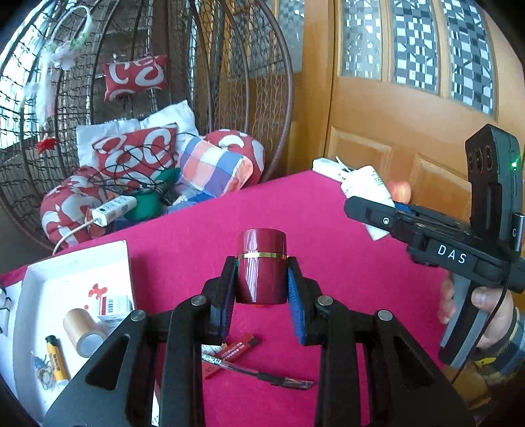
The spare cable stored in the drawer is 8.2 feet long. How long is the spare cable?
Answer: 8.2 feet
How wide do my fingers need to spread to hold the red canister at column 261, row 262 (mm)? Return JSON.
Answer: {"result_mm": 26}
What's your best estimate of how long the red canister at column 261, row 262 is (mm)? Return JSON.
Answer: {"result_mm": 40}
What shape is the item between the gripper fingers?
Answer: It is a cylinder.
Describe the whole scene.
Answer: A robot gripper is working above a pink tabletop with a white tray of small items on the left. On the right, a person's hand is on a black robot arm. Patterned cushions, a wicker-style frame and wooden panels with mosaic-like glass fill the background.
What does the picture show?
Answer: A black gripper holds a shiny dark red canister over a bright pink table, with a tray of items and another robot arm nearby.
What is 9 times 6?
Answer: Nine times six is 54.
